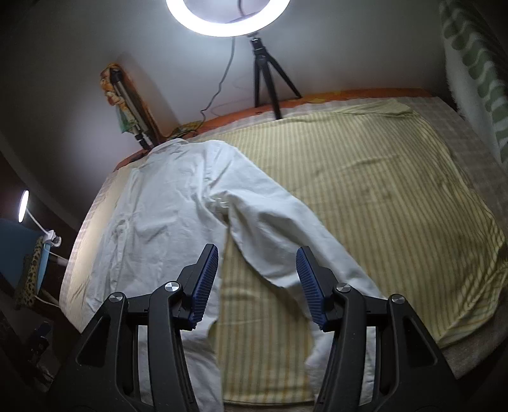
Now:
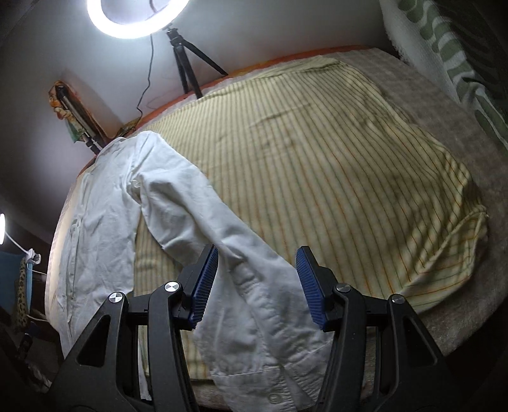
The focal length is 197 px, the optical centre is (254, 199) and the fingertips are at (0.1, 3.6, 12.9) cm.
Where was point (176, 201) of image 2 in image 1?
[293, 239]
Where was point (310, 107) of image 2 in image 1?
[399, 159]
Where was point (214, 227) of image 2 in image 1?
[338, 269]
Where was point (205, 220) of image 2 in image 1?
[328, 262]
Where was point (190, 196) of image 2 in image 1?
[308, 235]
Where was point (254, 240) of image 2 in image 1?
[369, 283]
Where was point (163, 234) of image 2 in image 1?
[271, 269]
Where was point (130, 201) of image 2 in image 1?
[213, 220]
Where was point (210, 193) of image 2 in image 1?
[326, 234]
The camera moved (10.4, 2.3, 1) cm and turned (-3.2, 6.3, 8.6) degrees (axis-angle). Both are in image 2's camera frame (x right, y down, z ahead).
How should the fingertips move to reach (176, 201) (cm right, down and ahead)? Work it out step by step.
Same point in image 1: (293, 239)
Lens distortion: small
Corrected for the turn = (293, 239) rotated by (3.2, -6.3, -8.6) degrees = (275, 223)
Disparity in x = 275 - 176 = 99 px
Pixels from centre = 275 - 254 = 21 px
Depth = (focal length · move right - pixels from centre · move ahead) / disparity = (197 · 10.4 - 21 · 1) / 99 = (2048.8 - 21) / 99 = 2027.8 / 99 = 20.5 cm
Right of the camera ≈ -8.6 cm
Down from the camera ≈ 0.3 cm
From the fingertips = (right, down, depth) - fingertips = (-8.6, 0.3, 20.5) - (0.1, 3.6, 12.9) = (-8.7, -3.3, 7.6) cm
Would closing now pinch that exact spot? no
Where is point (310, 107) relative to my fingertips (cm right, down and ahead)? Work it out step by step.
Same point in image 1: (399, 159)
Lens distortion: too large to triangulate
Estimated depth ≈ 24.5 cm
Right of the camera ≈ 7.8 cm
Down from the camera ≈ -12.9 cm
From the fingertips = (right, down, depth) - fingertips = (7.8, -12.9, 24.5) - (0.1, 3.6, 12.9) = (7.7, -16.5, 11.6) cm
Would closing now pinch that exact spot? no
